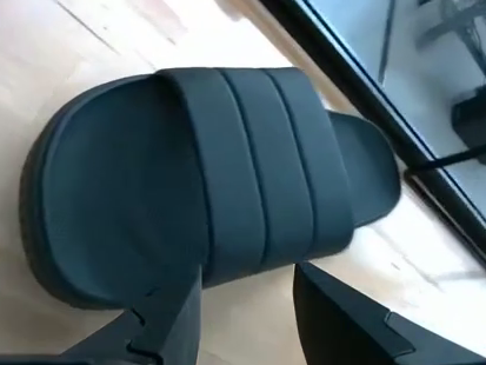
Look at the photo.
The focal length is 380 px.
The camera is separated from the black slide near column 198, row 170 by 0.138 meters.
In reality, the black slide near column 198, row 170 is 0.083 meters wide.
